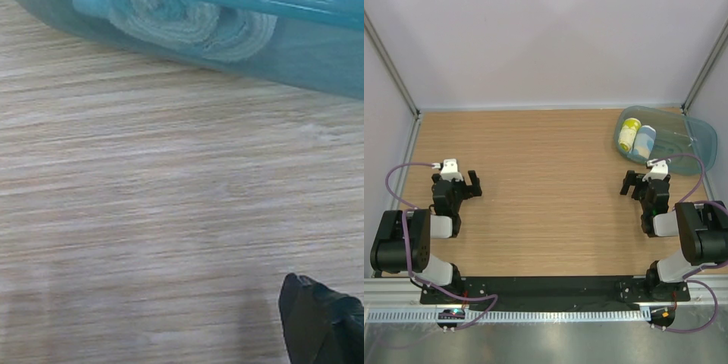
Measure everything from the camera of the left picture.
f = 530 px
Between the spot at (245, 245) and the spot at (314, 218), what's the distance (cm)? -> 2.6 cm
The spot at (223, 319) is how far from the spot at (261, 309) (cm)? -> 1.3 cm
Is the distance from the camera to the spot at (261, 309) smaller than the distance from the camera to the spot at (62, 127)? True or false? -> True
